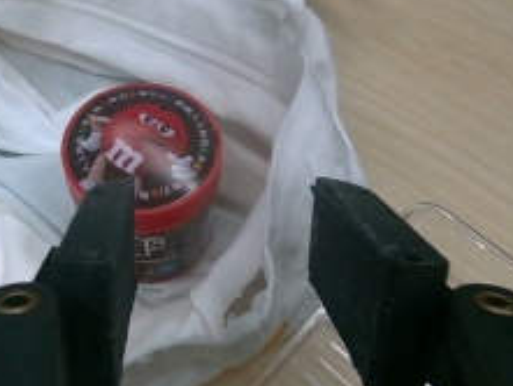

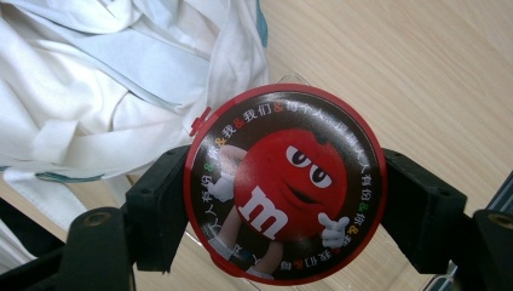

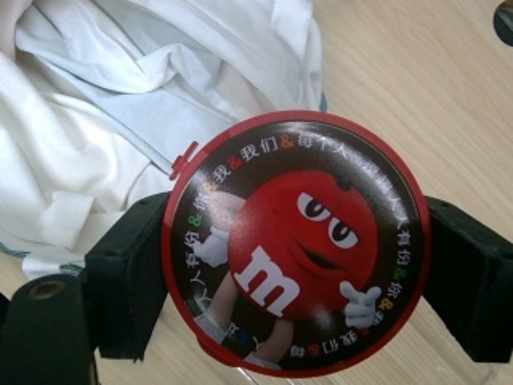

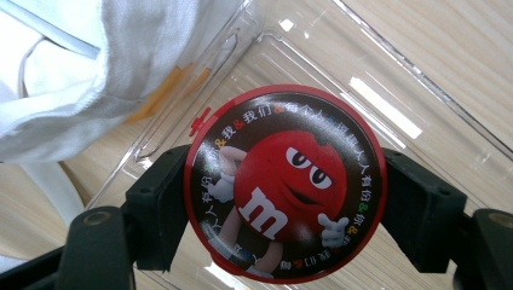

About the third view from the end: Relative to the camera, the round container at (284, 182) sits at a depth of 3.0 in.
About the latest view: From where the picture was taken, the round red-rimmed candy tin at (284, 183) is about 2.9 in away.
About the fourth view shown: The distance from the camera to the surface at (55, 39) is 6.8 in.
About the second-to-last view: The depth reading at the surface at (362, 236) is 3.1 in.
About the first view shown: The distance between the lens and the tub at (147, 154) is 7.5 in.
